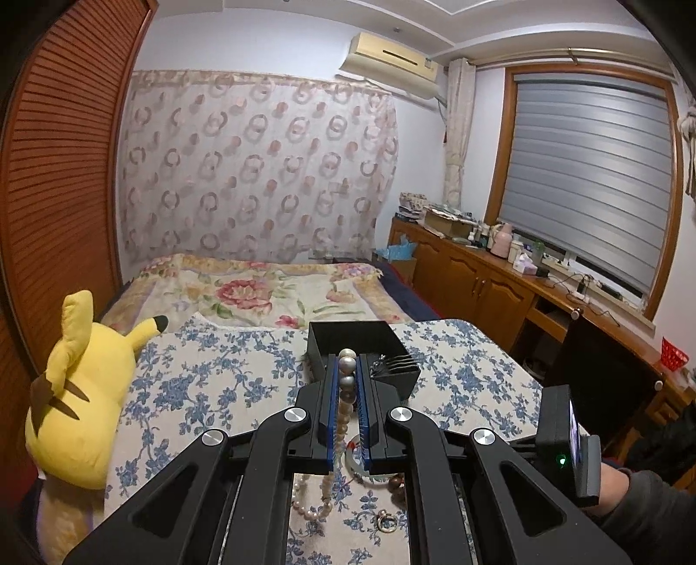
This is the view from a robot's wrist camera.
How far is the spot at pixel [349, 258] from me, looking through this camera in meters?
2.40 metres
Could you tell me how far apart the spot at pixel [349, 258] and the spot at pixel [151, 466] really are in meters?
2.29 metres
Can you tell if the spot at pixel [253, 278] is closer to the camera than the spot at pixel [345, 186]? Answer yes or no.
yes
